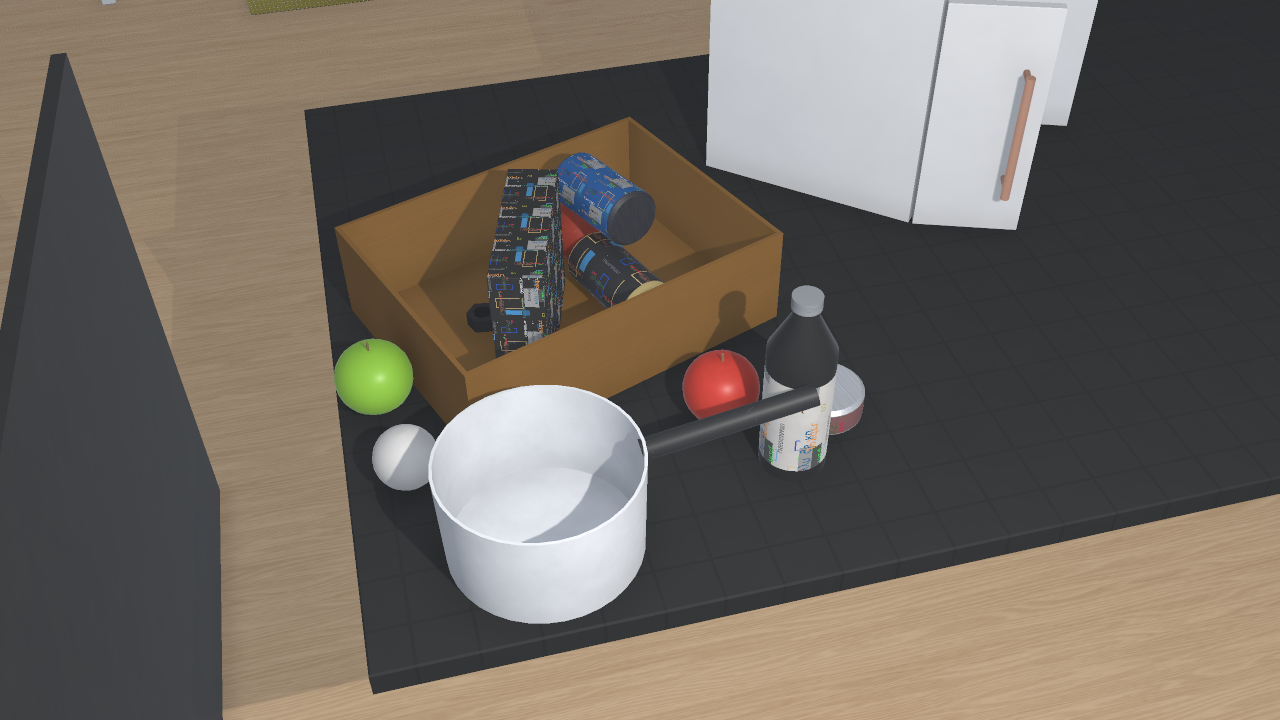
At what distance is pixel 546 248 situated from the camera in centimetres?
130.0

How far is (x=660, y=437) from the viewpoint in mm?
1162

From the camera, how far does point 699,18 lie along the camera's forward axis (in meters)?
3.602

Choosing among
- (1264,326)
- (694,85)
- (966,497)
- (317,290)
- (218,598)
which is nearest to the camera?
(966,497)

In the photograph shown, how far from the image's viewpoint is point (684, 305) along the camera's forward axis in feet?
4.456

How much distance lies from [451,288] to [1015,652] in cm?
111.0

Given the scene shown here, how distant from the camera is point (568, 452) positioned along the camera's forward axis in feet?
4.176

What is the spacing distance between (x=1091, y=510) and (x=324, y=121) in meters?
1.163

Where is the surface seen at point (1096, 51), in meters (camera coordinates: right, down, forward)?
(0.698, -0.472, 1.923)

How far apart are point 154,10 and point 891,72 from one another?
2.864m

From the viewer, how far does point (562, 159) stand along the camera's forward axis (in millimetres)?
1540

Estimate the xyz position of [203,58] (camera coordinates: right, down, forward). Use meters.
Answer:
(-1.201, -0.829, 3.461)

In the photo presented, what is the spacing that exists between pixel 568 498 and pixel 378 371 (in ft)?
0.792

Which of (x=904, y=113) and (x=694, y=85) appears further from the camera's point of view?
(x=694, y=85)

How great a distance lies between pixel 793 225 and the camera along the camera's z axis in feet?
5.252

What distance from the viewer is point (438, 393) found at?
1321 mm

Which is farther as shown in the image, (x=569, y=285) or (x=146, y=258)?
(x=146, y=258)

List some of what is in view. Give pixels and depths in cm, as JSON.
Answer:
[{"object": "box", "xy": [527, 261], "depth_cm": 128.3}, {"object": "can", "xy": [609, 270], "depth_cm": 143.3}]
